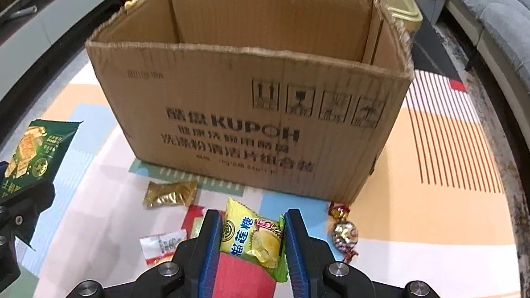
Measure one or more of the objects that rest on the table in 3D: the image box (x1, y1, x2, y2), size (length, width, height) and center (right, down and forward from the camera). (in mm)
1. red silver wrapped candy: [331, 220, 358, 253]; [25, 21, 18]; [68, 77, 223] mm

